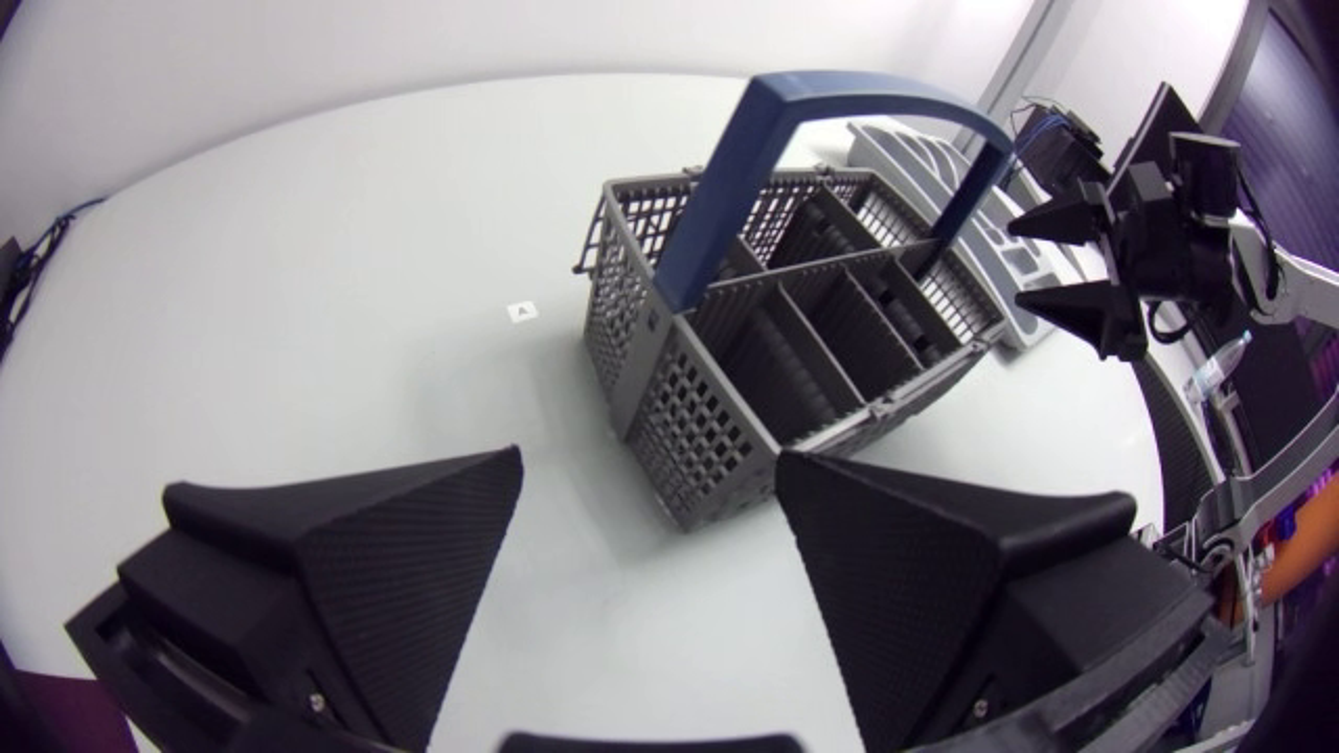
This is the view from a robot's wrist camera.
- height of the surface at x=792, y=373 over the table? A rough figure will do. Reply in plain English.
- It's 77 mm up.
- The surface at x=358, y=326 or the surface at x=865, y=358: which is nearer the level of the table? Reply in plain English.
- The surface at x=358, y=326 is lower.
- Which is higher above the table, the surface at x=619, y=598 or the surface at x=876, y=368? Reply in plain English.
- It's the surface at x=876, y=368.
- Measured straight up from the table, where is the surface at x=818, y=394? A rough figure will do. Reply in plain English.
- Its height is 79 mm.
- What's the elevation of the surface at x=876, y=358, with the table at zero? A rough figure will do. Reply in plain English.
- Its height is 80 mm.
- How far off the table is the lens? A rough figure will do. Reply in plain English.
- It's 246 mm up.
